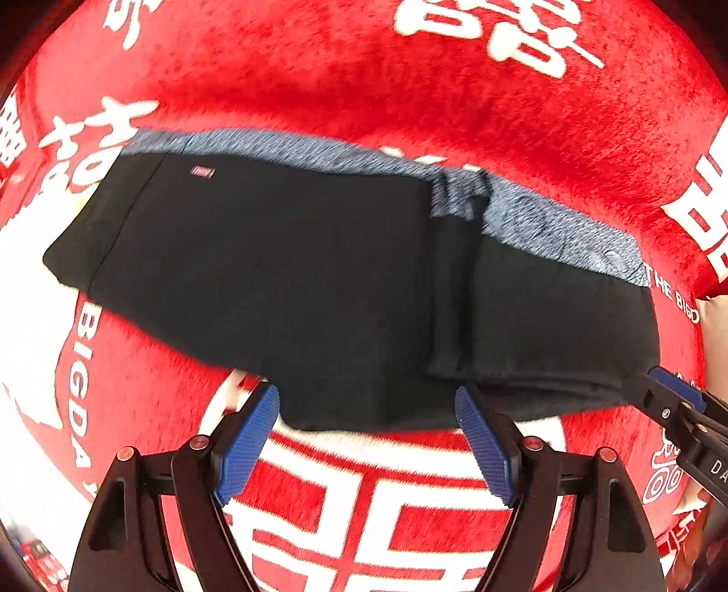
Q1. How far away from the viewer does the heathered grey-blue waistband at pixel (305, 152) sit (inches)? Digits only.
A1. 8.5

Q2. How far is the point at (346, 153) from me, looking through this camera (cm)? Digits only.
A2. 22.0

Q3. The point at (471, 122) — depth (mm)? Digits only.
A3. 214

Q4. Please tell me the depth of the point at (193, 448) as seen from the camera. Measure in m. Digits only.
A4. 0.066

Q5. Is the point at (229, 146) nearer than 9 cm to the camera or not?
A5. nope

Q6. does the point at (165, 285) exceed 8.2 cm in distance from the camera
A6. yep

